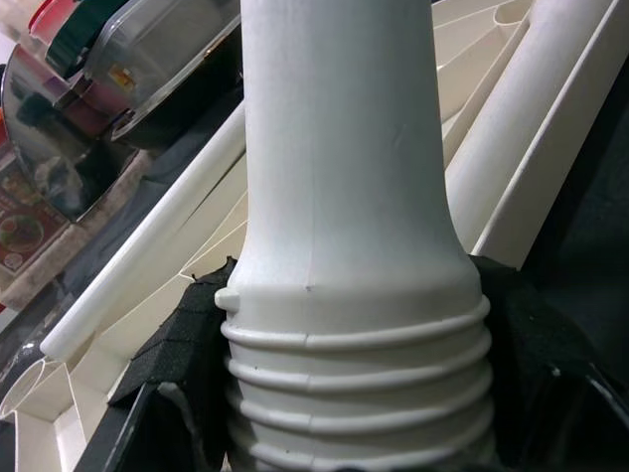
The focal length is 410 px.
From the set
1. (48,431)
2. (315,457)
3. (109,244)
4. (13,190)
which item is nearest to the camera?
(315,457)

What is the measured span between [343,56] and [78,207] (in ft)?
3.666

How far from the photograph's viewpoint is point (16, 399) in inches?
14.73

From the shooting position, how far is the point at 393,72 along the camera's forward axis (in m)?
0.061

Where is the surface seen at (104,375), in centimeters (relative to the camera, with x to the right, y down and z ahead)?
(-17.9, 11.9, 34.3)

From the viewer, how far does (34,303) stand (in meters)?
0.712

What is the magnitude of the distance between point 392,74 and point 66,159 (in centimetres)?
115.3

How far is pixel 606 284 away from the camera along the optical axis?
0.489ft

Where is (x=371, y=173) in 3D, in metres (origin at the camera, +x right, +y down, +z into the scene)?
(0.008, -0.009, 0.060)

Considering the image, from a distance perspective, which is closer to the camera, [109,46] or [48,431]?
[48,431]

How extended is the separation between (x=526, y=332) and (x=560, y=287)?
0.117 meters

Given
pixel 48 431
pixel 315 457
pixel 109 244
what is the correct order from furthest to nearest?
1. pixel 109 244
2. pixel 48 431
3. pixel 315 457

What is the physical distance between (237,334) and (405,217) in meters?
0.032

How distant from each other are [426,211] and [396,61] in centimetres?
2.4

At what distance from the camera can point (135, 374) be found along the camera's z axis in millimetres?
62

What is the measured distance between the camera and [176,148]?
780 millimetres

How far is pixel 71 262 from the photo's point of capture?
0.745m

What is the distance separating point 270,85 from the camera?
0.064 metres

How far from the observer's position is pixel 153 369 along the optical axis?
0.198 feet

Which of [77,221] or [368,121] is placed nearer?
[368,121]

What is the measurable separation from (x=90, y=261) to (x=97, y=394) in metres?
0.377

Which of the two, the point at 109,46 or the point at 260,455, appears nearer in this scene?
the point at 260,455

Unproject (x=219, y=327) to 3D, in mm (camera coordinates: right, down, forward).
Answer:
(-17, 16, 70)
